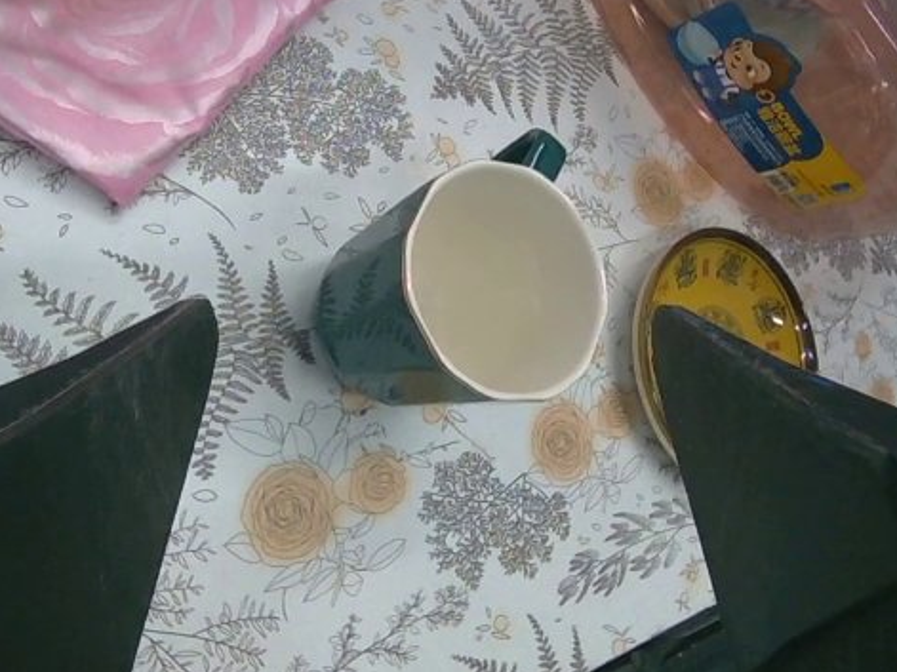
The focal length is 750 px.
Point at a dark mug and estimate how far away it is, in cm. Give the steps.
Location: (480, 252)
Edges: (333, 365), (590, 240)
Size in pixels = √((590 - 333)² + (365 - 240)²) = 286 px
Actual size ≈ 11.5 cm
Depth = focal length · actual size / size in pixels = 750 · 11.5 / 286 = 30.2 cm
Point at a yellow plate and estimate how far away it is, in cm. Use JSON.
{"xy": [717, 273], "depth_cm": 45.6}
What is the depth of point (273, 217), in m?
0.33
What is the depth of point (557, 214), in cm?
27.4
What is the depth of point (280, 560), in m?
0.30
